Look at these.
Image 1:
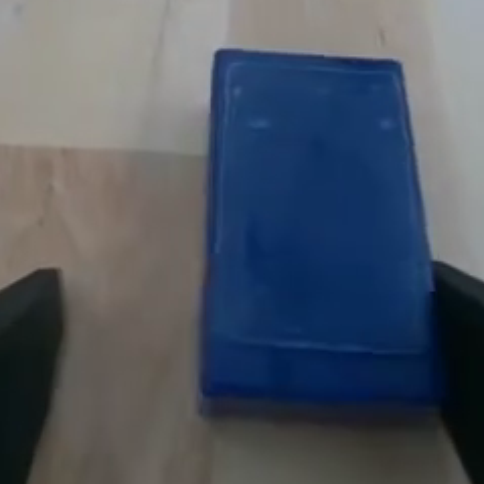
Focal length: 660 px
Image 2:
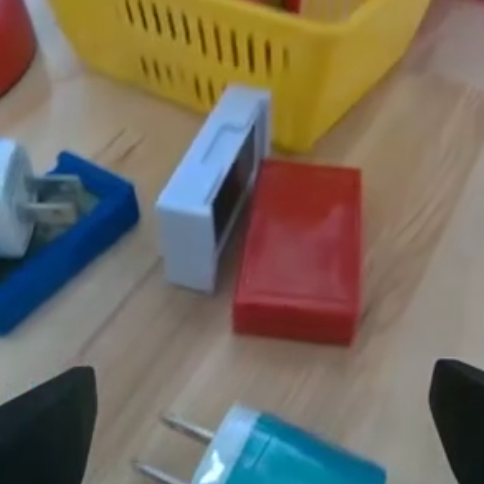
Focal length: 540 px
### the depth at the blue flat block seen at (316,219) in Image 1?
9.3 centimetres.

